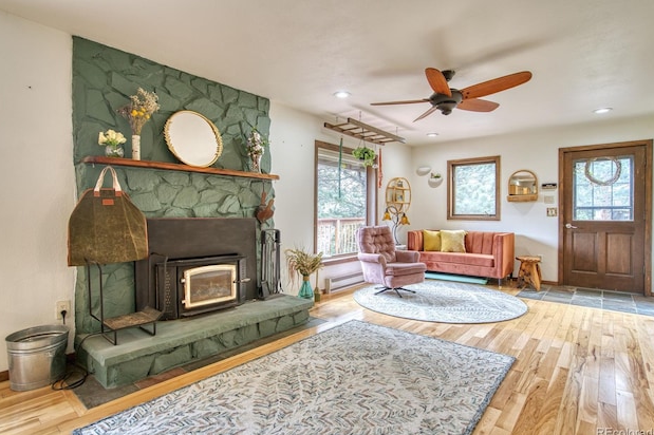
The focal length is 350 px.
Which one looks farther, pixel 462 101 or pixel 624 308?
pixel 624 308

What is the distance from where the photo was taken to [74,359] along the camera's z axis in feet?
8.77

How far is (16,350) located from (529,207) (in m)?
6.59

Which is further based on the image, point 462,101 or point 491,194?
point 491,194

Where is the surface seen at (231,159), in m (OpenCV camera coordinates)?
(-1.04, -0.63, 3.78)

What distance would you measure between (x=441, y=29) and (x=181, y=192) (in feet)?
8.61

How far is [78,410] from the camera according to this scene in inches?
82.2

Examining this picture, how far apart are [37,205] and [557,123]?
6290 mm

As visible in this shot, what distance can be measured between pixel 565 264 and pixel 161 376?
586 cm

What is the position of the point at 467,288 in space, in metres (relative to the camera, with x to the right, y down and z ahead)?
(2.12, 1.08, 5.23)

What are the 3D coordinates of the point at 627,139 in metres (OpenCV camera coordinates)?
(4.34, -1.12, 5.00)

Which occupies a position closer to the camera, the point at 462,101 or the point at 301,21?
the point at 301,21

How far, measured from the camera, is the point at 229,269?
11.2ft

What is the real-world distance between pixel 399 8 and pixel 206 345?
114 inches

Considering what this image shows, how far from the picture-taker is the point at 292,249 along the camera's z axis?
14.6ft

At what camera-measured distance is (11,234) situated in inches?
95.7

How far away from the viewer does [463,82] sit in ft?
11.5

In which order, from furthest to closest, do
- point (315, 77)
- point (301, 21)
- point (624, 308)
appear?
point (624, 308), point (315, 77), point (301, 21)

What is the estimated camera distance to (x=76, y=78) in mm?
2702

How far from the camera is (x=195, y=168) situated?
3264mm

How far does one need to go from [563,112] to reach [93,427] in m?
5.77

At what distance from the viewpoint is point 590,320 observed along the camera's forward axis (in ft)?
12.6

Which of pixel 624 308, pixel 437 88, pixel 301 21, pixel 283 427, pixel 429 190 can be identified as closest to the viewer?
pixel 283 427
